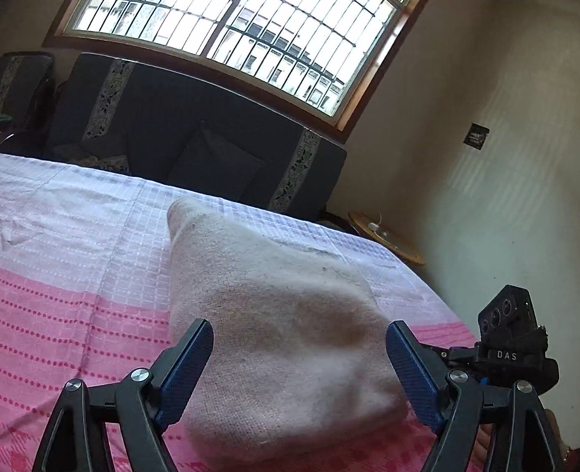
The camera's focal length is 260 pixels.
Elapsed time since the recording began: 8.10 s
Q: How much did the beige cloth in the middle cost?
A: I can't tell its price from the photo.
Q: Out of the beige knitted garment at 281,338 and the point at 408,384, which one is the farther away?
A: beige knitted garment at 281,338
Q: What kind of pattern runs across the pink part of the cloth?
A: It has rows of darker pink stripes that look like dashed lines.
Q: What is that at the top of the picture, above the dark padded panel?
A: It's a wood-framed window with bars across it.
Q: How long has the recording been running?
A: It has been running for 8.10 s.
